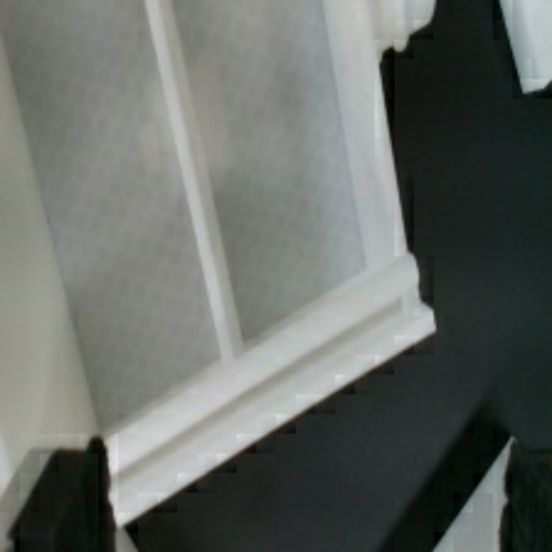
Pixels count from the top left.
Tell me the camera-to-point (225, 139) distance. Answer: 16.3 cm
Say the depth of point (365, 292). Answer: 12.5 cm
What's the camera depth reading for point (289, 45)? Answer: 16.3 cm
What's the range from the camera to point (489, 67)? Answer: 17.0 cm
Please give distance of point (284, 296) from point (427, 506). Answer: 8.9 cm
